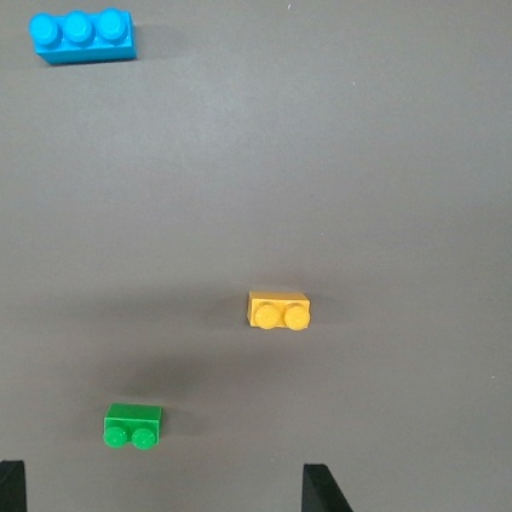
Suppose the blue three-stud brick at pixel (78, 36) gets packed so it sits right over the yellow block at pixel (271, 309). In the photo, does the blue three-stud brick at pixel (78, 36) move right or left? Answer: right
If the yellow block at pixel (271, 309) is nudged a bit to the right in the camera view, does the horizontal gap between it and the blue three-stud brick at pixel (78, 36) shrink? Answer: no
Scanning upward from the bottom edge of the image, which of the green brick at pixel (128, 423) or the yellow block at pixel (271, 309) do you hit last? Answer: the yellow block
